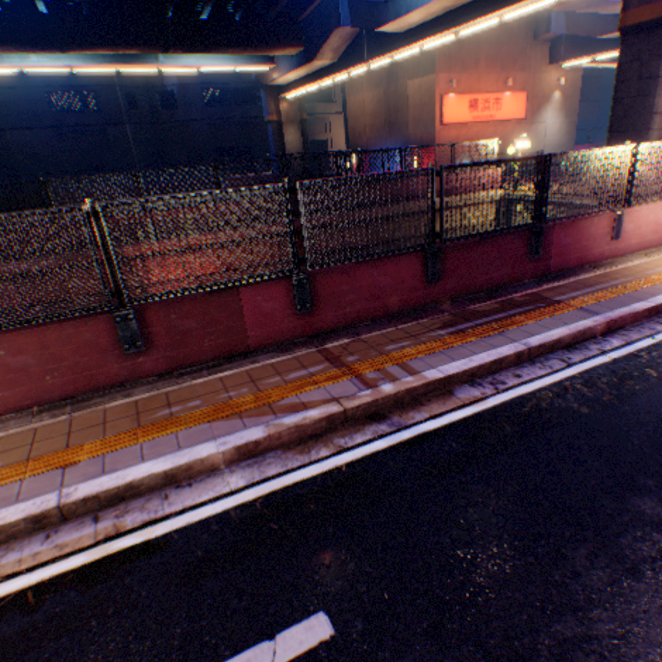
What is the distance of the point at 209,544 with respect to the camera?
369 centimetres

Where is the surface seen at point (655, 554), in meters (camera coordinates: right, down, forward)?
(2.37, 1.63, 3.07)

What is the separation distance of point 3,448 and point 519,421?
5.51 meters

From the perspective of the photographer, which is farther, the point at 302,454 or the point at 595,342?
the point at 595,342

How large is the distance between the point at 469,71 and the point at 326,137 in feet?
82.2

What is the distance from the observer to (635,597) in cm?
280

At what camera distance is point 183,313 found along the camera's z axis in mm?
6066

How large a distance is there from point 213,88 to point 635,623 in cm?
4992

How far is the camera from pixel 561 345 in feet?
20.3

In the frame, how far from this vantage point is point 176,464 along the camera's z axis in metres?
4.38

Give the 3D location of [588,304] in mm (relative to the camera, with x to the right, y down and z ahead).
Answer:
(4203, -419, 7089)

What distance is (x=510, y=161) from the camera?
721cm

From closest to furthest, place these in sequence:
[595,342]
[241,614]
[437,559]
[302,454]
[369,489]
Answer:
[241,614] < [437,559] < [369,489] < [302,454] < [595,342]

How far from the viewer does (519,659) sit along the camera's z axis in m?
2.56

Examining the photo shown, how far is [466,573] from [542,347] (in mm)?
3803

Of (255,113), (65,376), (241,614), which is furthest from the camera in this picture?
(255,113)

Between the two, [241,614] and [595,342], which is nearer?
[241,614]

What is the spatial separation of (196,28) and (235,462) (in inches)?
1042

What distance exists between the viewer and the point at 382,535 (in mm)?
3541

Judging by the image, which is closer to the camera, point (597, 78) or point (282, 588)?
point (282, 588)

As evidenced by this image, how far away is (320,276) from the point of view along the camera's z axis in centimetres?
669

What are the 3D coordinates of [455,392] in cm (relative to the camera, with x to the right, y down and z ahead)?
(154, 76, 541)

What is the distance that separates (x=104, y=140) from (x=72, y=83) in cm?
456
